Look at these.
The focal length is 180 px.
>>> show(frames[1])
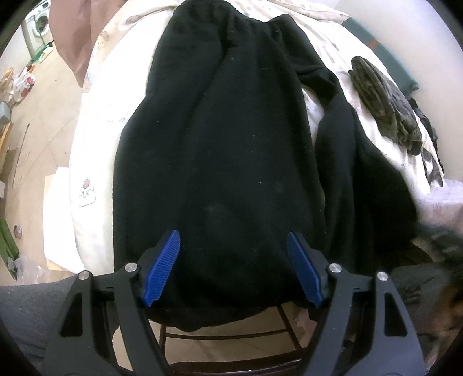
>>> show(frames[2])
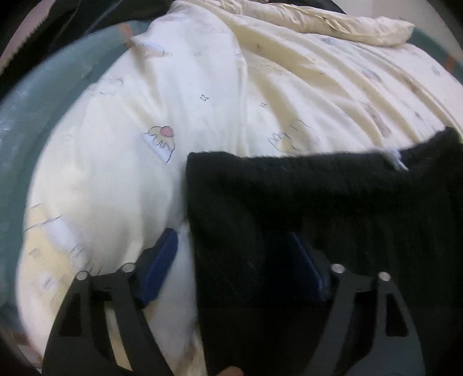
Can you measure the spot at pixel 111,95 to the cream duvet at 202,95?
That's roughly 8.0cm.
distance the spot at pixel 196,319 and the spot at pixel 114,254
It comes to 6.3cm.
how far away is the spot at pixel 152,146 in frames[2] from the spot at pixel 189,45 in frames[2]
About 16.1cm apart.
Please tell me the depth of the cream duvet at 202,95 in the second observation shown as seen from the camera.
14.4cm.
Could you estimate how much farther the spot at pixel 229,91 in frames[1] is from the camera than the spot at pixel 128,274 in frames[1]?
Roughly 16.1cm.
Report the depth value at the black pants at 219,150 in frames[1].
19.2cm or so.
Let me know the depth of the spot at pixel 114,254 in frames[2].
Approximately 7.8cm.
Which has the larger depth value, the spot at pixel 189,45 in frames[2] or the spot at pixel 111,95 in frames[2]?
My answer is the spot at pixel 189,45 in frames[2].
